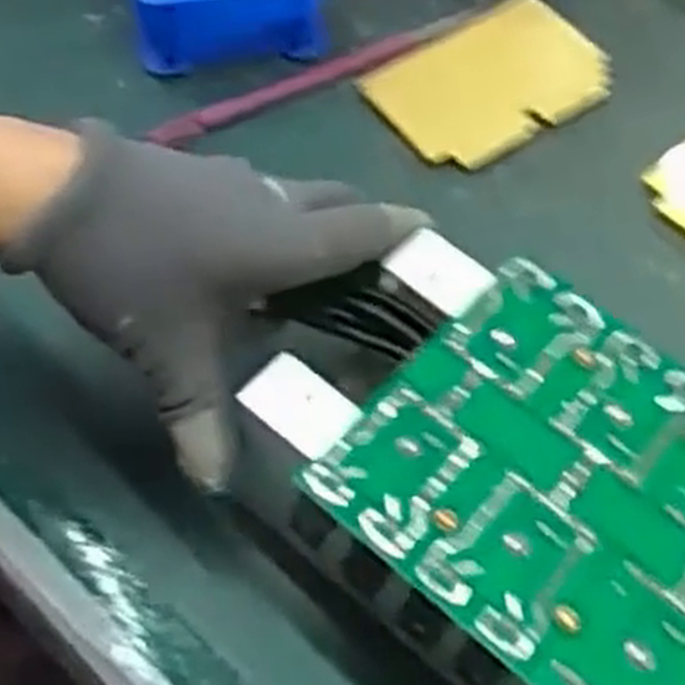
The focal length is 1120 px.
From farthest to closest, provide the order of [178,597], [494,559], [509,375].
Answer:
[178,597] → [509,375] → [494,559]

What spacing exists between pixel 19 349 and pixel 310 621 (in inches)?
6.37

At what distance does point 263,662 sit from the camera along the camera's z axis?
42.2 centimetres

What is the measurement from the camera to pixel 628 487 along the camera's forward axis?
1.216 feet

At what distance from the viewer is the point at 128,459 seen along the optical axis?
0.46 m

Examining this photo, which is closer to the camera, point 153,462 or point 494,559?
point 494,559

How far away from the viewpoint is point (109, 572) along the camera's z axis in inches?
17.05

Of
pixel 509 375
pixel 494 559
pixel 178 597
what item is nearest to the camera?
pixel 494 559

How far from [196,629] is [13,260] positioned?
151 mm

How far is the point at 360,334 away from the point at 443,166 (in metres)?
0.15

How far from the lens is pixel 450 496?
14.25 inches

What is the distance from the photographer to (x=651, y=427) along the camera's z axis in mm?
382

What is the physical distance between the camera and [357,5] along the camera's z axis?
2.021 ft

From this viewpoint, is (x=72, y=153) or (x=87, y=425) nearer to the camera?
(x=72, y=153)

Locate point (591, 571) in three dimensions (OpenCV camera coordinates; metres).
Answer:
(0.077, 0.070, 0.353)

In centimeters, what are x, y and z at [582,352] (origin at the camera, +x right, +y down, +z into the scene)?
(8.5, 0.3, 39.4)

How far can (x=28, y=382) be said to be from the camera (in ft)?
1.54

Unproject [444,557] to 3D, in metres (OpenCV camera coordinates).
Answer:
(0.031, 0.065, 0.350)

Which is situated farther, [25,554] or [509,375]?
[25,554]

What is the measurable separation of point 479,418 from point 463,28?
288mm

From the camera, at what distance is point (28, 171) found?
1.186 ft

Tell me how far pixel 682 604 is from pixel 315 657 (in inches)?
5.54

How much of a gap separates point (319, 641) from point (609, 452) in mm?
132
